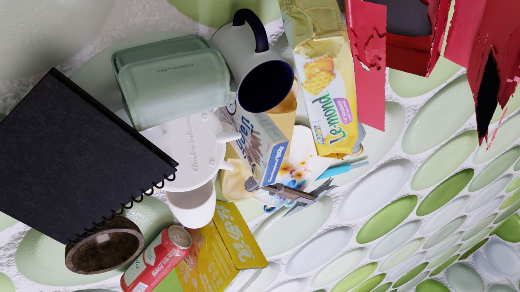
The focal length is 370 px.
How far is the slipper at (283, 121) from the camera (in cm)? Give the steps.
Edge pixels: (298, 82), (222, 196)
True size across the line of sight ≈ 22.7 cm
Size in pixels = √((298 - 222)² + (196 - 82)²) = 137 px
Depth = focal length · true size / size in pixels = 370 · 22.7 / 137 = 61.3 cm
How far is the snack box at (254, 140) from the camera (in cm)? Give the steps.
Edge pixels: (222, 107), (273, 183)
True size across the line of sight ≈ 12.9 cm
Size in pixels = √((273 - 222)² + (183 - 107)²) = 92 px
Depth = focal length · true size / size in pixels = 370 · 12.9 / 92 = 51.9 cm
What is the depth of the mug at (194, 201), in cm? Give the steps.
Edge pixels: (168, 205), (215, 190)
True size across the line of sight ≈ 8.6 cm
Size in pixels = √((215 - 168)² + (205 - 190)²) = 49 px
Depth = focal length · true size / size in pixels = 370 · 8.6 / 49 = 64.9 cm
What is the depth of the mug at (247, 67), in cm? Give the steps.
Edge pixels: (224, 24), (277, 105)
True size across the line of sight ≈ 12.1 cm
Size in pixels = √((277 - 224)² + (105 - 24)²) = 97 px
Depth = focal length · true size / size in pixels = 370 · 12.1 / 97 = 46.2 cm
